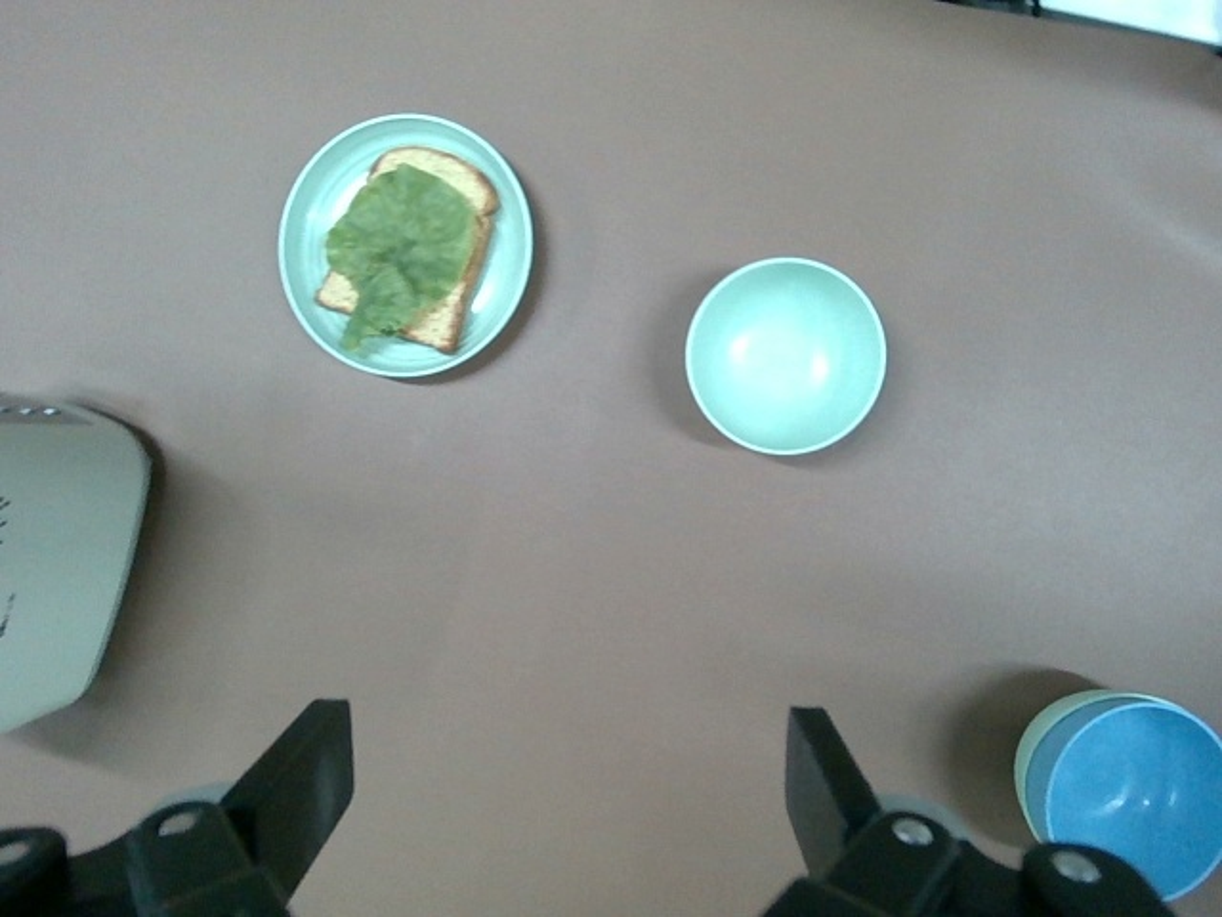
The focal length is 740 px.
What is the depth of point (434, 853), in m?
0.598
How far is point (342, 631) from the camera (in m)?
0.601
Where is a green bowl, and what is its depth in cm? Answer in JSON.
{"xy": [1026, 772], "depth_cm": 49.8}
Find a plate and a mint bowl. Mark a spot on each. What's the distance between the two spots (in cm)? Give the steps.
Plate: at (300, 213), depth ≈ 57.5 cm
Mint bowl: at (783, 354), depth ≈ 54.9 cm
Gap across the image ≈ 38.9 cm
Depth gap = 57.5 − 54.9 = 2.6 cm
Straight-line distance = √(gap across the image² + depth gap²) = √(38.9² + 2.6²) = 39.0 cm
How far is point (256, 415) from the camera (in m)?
0.604
